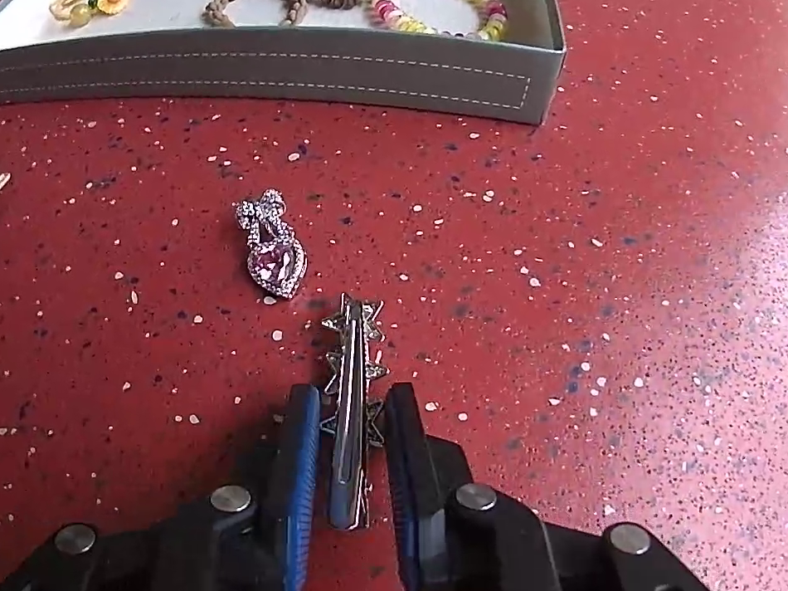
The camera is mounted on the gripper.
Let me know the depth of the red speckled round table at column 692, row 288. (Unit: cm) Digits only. 14.8
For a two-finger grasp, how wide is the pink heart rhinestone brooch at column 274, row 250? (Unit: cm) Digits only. 1.7
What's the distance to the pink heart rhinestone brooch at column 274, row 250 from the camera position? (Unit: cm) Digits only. 15.3
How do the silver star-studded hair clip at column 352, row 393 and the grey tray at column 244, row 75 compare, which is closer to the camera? silver star-studded hair clip
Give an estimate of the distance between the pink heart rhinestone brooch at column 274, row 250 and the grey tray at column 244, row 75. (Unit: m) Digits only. 0.082
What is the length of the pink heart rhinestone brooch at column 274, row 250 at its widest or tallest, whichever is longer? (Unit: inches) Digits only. 1.3
